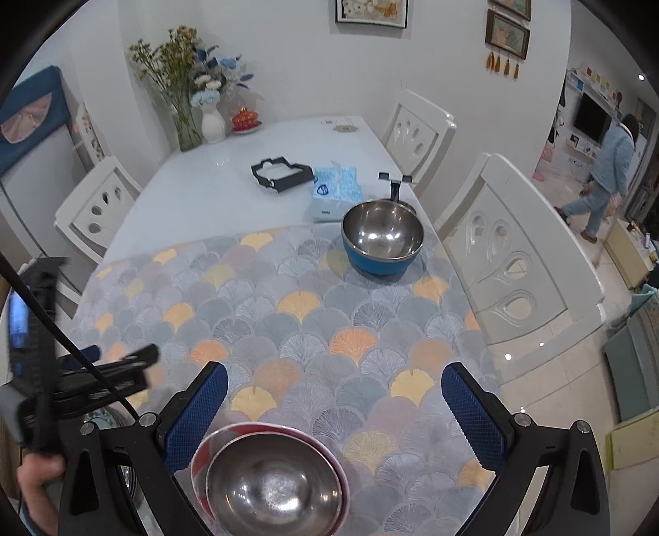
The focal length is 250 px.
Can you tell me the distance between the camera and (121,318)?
33.6cm

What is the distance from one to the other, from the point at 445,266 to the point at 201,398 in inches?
14.93

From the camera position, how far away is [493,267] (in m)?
0.37

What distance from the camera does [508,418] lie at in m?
0.06

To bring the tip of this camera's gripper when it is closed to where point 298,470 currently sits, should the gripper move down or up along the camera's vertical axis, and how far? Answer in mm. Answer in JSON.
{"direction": "down", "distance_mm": 135}

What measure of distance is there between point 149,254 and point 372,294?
1.437 feet

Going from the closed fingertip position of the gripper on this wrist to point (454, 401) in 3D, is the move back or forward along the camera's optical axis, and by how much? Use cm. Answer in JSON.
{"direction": "back", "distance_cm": 3.6}

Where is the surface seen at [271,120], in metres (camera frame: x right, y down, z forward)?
(-0.238, -0.682, 0.821)

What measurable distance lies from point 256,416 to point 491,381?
296mm

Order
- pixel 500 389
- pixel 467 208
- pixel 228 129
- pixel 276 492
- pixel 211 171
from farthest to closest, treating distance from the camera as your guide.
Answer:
pixel 228 129 → pixel 211 171 → pixel 467 208 → pixel 500 389 → pixel 276 492

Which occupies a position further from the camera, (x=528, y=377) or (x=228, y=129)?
(x=228, y=129)

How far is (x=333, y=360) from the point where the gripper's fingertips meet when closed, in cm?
17.8

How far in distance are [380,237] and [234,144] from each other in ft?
2.24

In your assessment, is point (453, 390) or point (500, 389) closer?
point (453, 390)

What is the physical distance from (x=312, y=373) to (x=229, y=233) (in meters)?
0.31

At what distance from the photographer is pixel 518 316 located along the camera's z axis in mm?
316

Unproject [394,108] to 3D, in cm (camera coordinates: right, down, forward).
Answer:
(22.0, -64.3, 69.6)

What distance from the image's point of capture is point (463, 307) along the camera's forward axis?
0.33 m

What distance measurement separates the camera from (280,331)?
1.067ft

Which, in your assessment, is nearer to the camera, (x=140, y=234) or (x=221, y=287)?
(x=221, y=287)

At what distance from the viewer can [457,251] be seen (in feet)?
1.51

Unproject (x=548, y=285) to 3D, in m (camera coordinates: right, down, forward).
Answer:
(0.304, -0.010, 0.259)

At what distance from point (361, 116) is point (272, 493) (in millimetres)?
1139

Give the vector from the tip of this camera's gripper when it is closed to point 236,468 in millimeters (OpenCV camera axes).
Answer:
(-91, 130, 57)

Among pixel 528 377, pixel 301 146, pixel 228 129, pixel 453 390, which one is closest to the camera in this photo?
pixel 453 390

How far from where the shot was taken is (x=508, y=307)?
34.4 centimetres

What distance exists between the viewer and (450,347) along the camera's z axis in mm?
300
